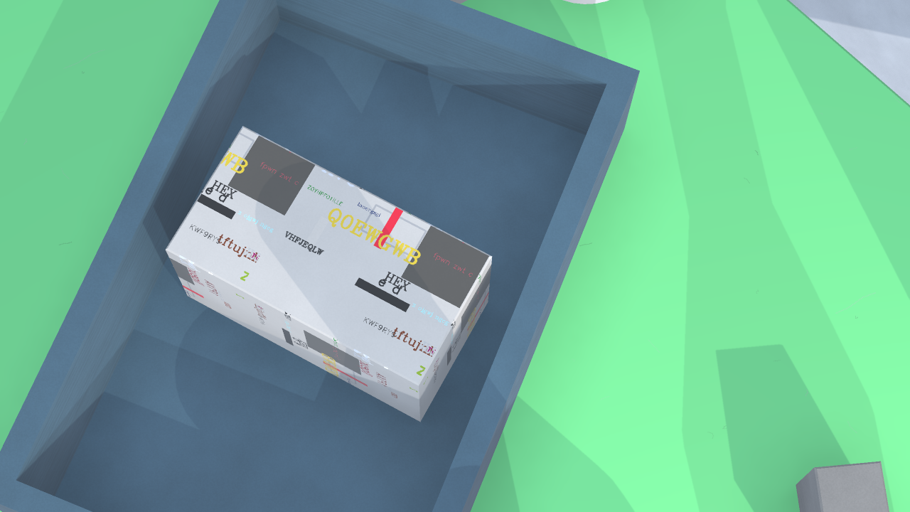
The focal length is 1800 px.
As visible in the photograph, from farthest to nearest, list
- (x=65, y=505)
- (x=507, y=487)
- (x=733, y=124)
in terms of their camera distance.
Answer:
(x=733, y=124) → (x=507, y=487) → (x=65, y=505)

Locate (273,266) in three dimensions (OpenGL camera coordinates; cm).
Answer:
(-8.3, -0.5, -82.1)

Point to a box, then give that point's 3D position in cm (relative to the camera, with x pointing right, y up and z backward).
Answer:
(331,272), at (-5.6, -0.8, -82.0)

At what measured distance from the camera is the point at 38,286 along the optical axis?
2.958 ft

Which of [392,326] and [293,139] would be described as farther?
[293,139]

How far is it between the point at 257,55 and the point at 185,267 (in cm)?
14.2

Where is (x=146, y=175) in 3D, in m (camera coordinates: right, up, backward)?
(-0.143, 0.038, -0.840)

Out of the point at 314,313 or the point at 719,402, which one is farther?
the point at 719,402

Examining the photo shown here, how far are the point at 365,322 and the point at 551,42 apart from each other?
6.49 inches

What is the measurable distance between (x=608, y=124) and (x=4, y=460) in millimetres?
316

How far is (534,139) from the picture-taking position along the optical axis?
924mm

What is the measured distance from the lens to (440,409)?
2.892 feet

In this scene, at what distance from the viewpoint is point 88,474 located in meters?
0.870

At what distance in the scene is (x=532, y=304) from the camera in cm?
82.3

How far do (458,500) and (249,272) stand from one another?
0.460 feet

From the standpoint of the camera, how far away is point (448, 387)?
88.5cm

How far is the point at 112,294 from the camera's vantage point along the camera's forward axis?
2.738 feet

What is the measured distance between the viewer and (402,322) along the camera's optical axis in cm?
81.4
